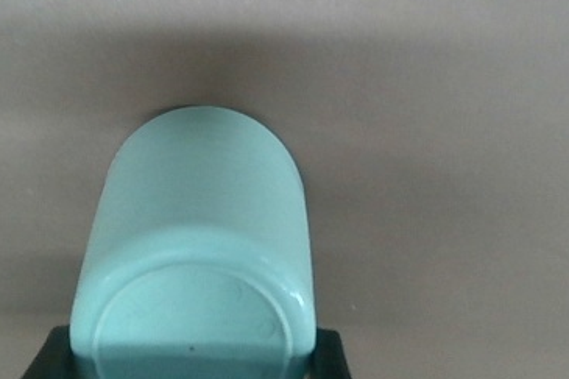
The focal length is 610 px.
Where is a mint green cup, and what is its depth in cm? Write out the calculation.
Position in the image: (192, 325)
Opposite edges: (86, 250), (312, 303)
Span in the image = sqrt((312 - 86)^2 + (303 - 250)^2) = 232 px
Actual span ≈ 5.5 cm
Distance = focal length * actual span / span in the image = 610 * 5.5 / 232 = 14.5 cm
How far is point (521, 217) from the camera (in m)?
0.218
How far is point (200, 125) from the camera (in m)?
0.188
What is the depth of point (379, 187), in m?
0.213
